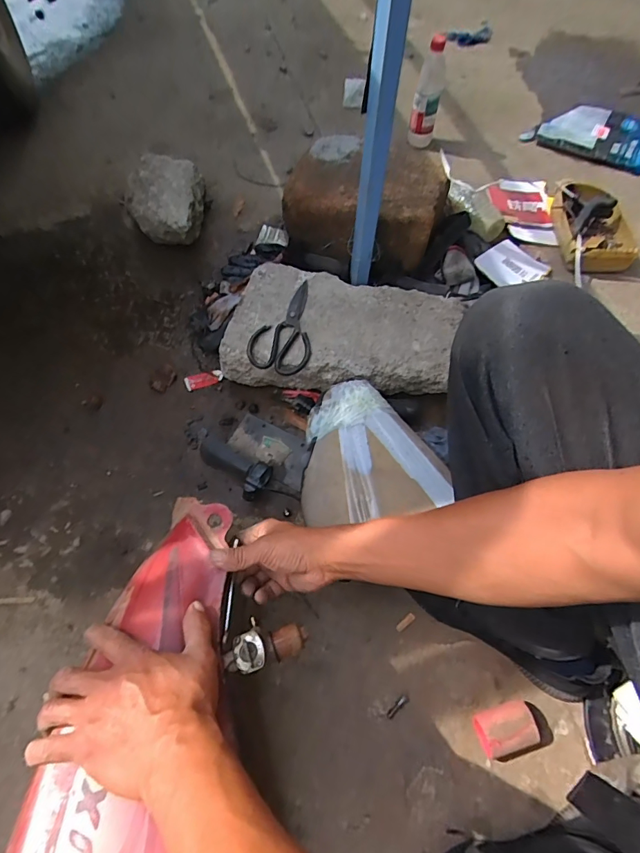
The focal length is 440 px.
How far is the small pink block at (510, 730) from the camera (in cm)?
56.4
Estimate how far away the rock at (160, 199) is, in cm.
94.4
